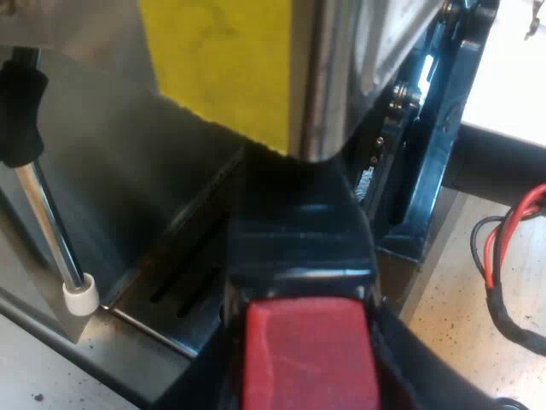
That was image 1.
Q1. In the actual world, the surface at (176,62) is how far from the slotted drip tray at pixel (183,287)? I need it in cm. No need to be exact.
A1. The surface at (176,62) and the slotted drip tray at pixel (183,287) are 20 cm apart.

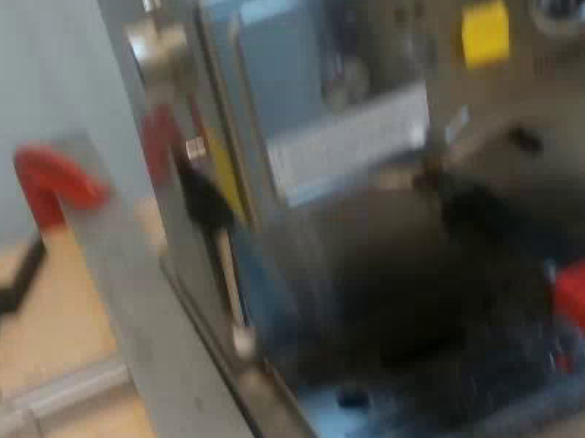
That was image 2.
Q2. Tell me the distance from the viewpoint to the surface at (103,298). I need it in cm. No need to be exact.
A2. The z-distance from the camera to the surface at (103,298) is 64 cm.

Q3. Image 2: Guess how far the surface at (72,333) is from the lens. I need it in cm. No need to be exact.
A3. Looking through the camera, the surface at (72,333) is about 69 cm away.

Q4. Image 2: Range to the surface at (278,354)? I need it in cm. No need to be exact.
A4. The range from the camera to the surface at (278,354) is 54 cm.

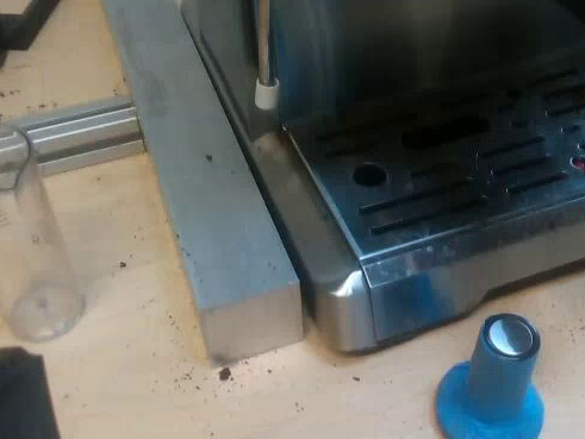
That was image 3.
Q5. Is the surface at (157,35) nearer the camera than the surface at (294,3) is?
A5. No

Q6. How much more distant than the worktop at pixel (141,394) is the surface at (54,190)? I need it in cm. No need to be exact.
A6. The depth of the surface at (54,190) exceeds that of the worktop at pixel (141,394) by 11 cm.

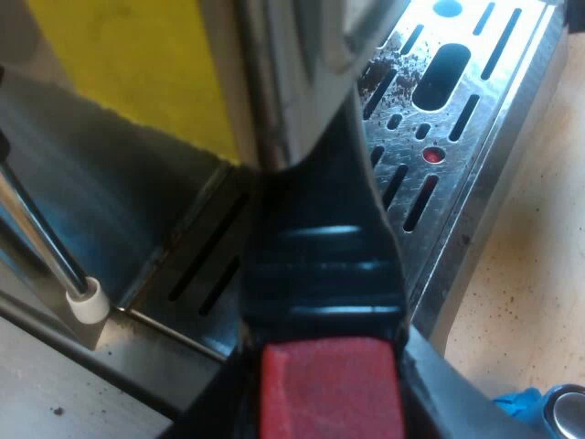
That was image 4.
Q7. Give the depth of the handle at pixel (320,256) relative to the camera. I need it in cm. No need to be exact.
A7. The camera's distance to the handle at pixel (320,256) comes out to 9 cm.

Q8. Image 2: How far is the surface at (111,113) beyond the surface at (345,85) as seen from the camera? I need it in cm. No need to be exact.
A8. Subtracting the depth of the surface at (345,85) from that of the surface at (111,113) gives 62 cm.

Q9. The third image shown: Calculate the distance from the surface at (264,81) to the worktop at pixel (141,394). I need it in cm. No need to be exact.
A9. The surface at (264,81) and the worktop at pixel (141,394) are 18 cm apart.

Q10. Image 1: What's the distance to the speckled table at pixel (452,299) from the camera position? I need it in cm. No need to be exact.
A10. The speckled table at pixel (452,299) appears at a camera distance of 32 cm.

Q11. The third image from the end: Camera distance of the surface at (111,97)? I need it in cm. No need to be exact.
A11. The distance from the camera to the surface at (111,97) is 95 cm.

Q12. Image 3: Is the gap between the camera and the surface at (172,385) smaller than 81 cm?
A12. Yes

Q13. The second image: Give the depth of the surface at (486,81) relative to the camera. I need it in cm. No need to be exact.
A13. The surface at (486,81) lies at roughly 37 cm from the camera.

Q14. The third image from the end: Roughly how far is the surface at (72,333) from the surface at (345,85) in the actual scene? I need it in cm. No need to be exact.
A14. In the real scene, the surface at (72,333) and the surface at (345,85) are separated by 42 cm, point to point.

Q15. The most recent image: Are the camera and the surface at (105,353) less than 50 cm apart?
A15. Yes

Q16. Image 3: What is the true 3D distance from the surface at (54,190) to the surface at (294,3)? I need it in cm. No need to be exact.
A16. A straight line from the surface at (54,190) to the surface at (294,3) would be 21 cm long.

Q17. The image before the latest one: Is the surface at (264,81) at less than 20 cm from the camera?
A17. No

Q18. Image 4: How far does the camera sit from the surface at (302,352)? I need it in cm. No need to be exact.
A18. Measured from the camera, the surface at (302,352) is 9 cm away.

